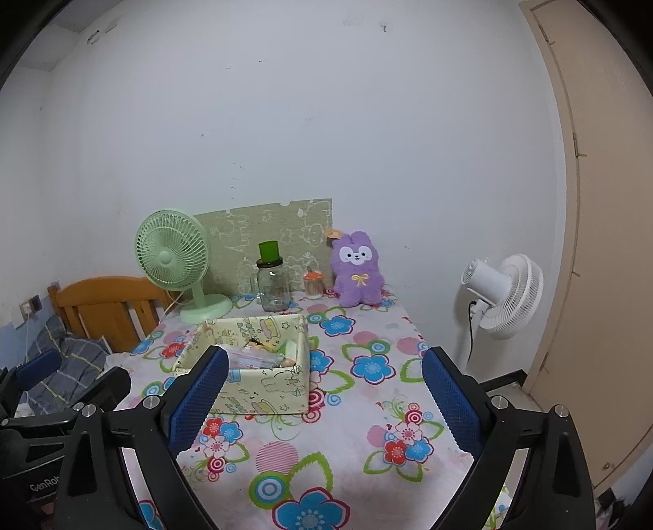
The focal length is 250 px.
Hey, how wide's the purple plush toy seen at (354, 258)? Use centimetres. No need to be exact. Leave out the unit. 12
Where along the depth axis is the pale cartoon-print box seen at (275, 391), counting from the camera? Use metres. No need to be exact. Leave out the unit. 0.32
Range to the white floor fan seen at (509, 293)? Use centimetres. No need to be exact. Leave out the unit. 62
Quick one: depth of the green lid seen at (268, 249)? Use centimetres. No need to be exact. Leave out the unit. 63
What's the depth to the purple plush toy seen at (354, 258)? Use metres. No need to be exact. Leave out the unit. 0.68
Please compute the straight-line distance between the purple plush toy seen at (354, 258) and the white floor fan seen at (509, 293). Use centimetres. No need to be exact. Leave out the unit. 49
